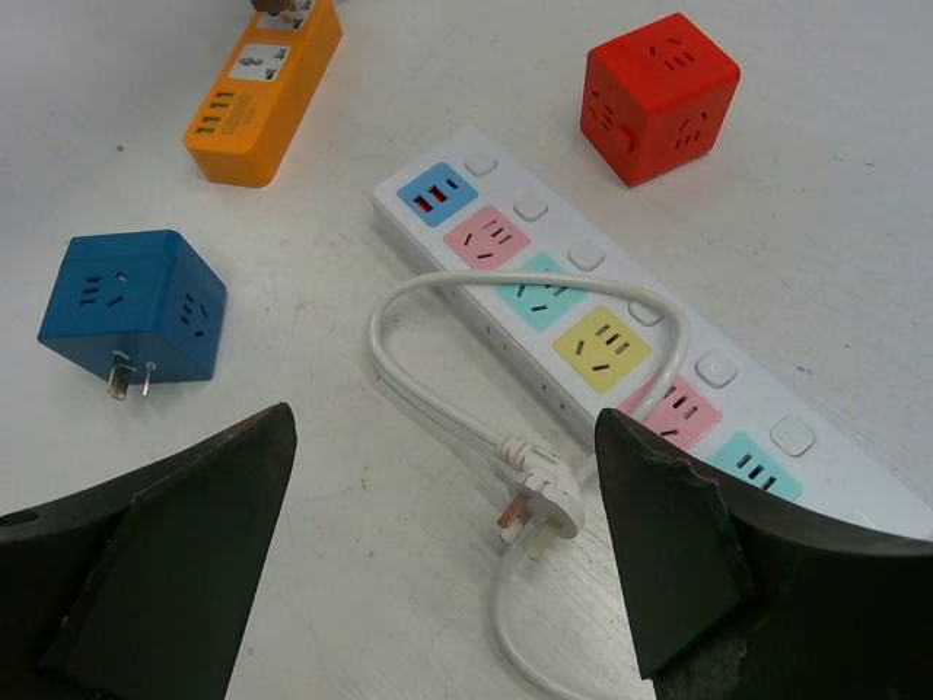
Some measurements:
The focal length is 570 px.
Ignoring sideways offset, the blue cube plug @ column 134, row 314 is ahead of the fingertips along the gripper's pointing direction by 100 millimetres.
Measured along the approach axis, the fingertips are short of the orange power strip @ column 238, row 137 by 241 millimetres.
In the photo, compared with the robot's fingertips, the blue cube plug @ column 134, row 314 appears higher.
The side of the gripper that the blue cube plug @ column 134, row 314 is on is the left.
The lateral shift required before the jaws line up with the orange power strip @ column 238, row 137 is 135 millimetres to the left.
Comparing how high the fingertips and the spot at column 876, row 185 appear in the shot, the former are lower.
